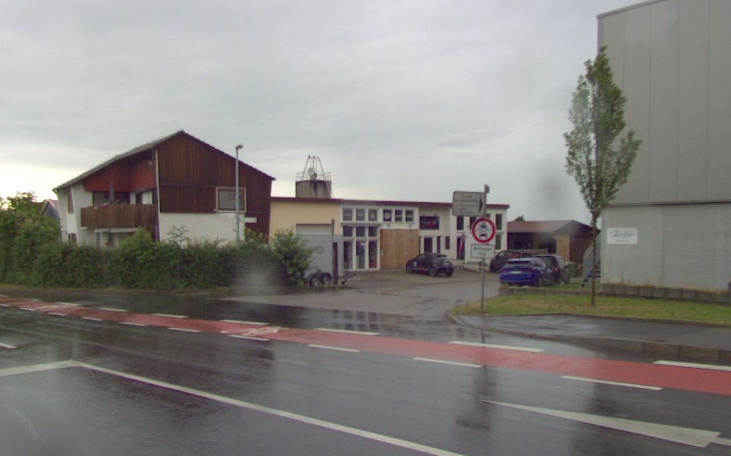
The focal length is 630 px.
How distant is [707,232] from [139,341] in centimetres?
2200

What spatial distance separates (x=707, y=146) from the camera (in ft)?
75.6

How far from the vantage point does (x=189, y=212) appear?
36.7 m

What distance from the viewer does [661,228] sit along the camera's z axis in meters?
24.3

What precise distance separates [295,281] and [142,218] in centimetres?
1320

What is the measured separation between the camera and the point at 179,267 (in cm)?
2630

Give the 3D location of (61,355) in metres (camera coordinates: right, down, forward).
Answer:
(-12.97, 5.29, 25.90)

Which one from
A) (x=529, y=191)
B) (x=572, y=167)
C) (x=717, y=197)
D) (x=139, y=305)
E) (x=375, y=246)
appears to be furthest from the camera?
(x=375, y=246)

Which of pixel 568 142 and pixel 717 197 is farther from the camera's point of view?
pixel 717 197

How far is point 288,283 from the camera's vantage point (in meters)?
28.1

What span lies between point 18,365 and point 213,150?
52.2ft

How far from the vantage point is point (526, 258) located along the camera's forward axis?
566 inches

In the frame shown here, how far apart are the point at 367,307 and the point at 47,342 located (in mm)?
15776

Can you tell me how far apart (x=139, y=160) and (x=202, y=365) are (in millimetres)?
13955

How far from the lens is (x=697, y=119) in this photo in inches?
919

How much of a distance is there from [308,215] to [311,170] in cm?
3154

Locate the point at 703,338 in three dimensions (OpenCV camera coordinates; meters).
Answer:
(4.74, 1.53, 9.24)

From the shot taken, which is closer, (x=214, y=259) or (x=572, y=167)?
(x=572, y=167)

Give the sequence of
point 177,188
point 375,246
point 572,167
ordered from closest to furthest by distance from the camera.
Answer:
point 572,167 < point 177,188 < point 375,246

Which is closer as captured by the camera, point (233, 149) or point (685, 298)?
point (685, 298)

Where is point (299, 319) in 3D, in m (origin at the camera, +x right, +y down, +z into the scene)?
(-2.98, 3.98, 27.87)

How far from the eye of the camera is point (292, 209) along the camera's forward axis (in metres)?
41.2

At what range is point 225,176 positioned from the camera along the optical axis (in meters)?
38.0
